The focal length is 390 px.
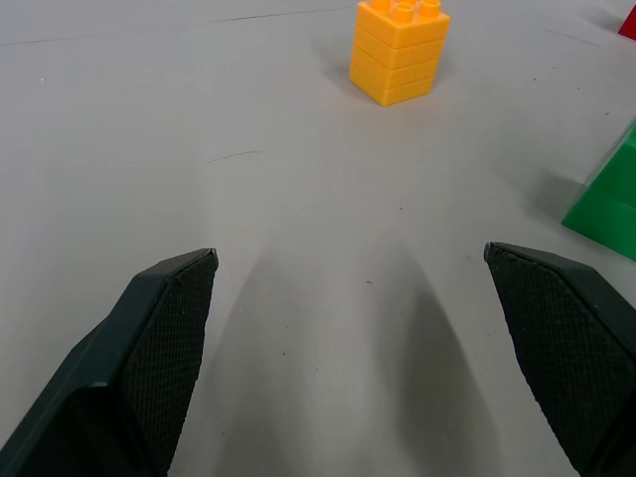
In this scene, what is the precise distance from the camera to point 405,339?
106 millimetres

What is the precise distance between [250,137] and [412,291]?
9.2 cm

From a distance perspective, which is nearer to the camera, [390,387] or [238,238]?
[390,387]

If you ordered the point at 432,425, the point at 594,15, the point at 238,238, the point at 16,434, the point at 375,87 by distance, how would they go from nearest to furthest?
the point at 16,434
the point at 432,425
the point at 238,238
the point at 375,87
the point at 594,15

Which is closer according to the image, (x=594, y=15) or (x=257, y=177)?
(x=257, y=177)

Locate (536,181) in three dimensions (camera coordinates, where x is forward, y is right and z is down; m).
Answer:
(0.157, 0.088, -0.023)

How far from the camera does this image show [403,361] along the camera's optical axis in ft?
0.335

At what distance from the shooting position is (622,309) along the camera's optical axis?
0.064 metres

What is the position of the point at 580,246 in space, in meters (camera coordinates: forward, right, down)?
(0.135, 0.092, 0.003)

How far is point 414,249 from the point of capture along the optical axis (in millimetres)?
128

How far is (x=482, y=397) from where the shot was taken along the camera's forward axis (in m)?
0.096

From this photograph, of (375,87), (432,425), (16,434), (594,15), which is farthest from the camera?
(594,15)

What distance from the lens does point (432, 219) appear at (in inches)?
5.43

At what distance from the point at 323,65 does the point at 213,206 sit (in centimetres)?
11.7

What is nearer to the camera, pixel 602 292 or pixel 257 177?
pixel 602 292

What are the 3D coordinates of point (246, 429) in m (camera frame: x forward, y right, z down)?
(0.088, -0.016, 0.043)

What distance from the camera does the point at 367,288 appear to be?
116mm

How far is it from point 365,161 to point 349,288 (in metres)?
0.061

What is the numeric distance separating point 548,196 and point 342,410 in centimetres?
11.7

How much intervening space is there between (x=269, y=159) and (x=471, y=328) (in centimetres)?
9.4

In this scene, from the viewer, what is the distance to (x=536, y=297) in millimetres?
79

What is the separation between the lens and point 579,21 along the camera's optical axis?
286 mm

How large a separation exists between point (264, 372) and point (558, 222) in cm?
11.8
